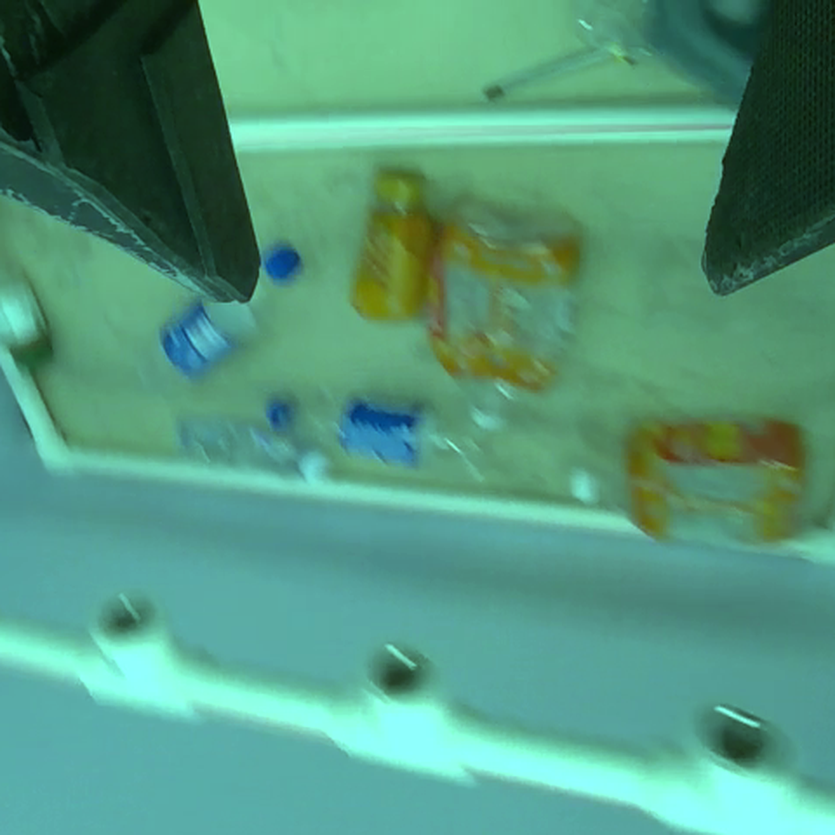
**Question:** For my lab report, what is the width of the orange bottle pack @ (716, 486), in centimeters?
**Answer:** 13.7 centimetres.

